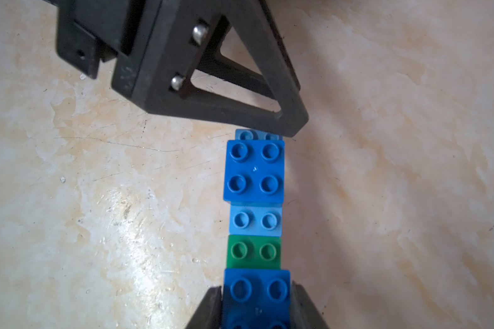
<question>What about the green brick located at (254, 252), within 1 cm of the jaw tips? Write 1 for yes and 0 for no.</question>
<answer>0</answer>
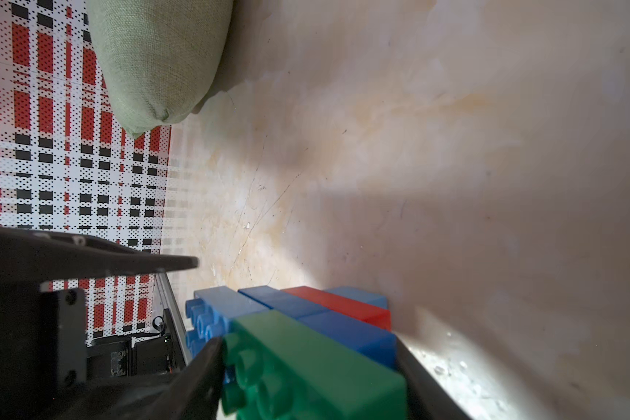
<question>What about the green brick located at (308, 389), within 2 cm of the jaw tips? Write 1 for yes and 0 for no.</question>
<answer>0</answer>
